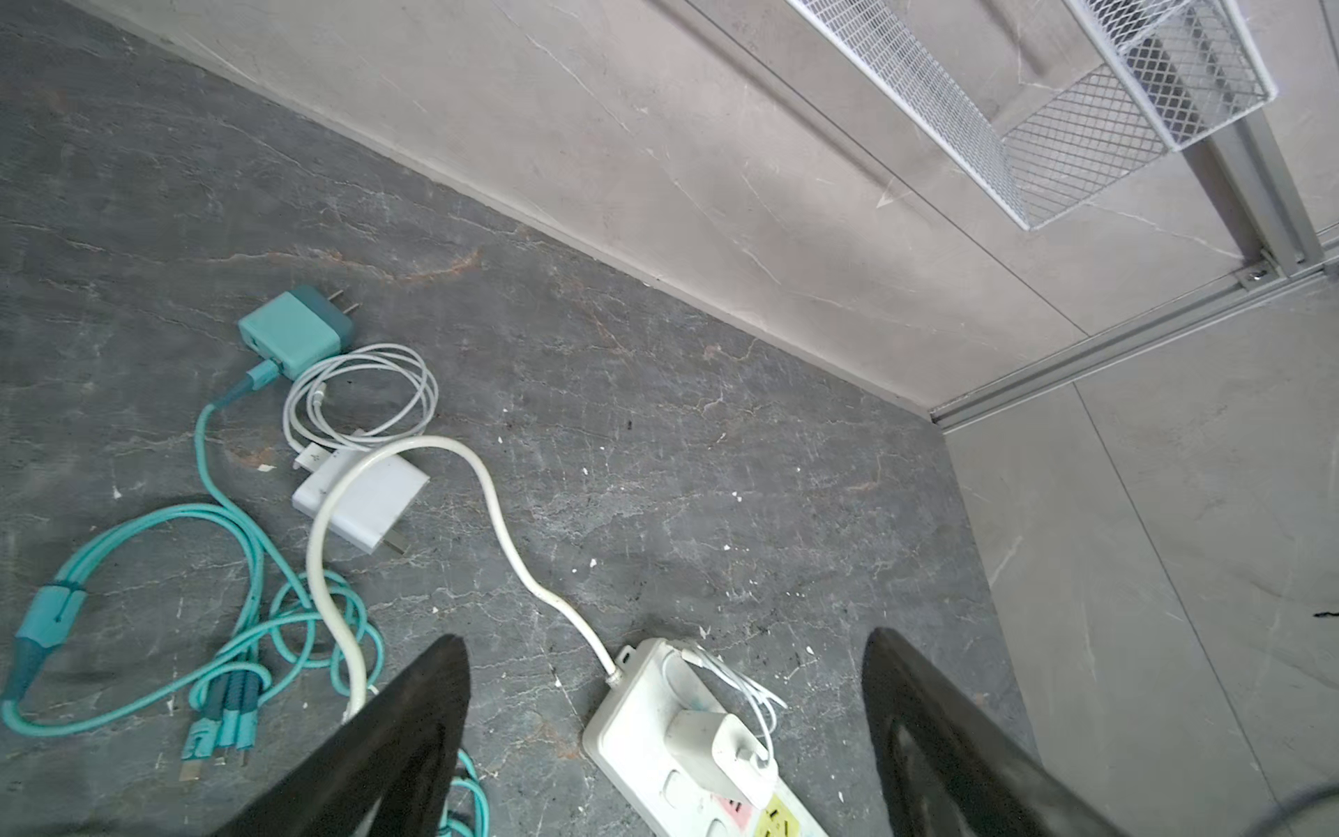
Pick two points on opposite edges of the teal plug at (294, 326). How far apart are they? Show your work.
Actual span ≈ 4.6 cm
Edges: (277, 297), (317, 363)
Apparent span = √((317 - 277)² + (363 - 297)²) = 77 px
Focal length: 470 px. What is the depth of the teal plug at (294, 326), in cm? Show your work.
Depth = focal length · actual span / apparent span = 470 · 4.6 / 77 = 28.1 cm
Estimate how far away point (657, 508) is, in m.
0.420
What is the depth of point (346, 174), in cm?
38.5
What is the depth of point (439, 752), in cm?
8.3
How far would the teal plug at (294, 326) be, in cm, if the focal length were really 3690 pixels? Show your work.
Depth = focal length · actual span / apparent span = 3690 · 4.6 / 77 = 220.4 cm
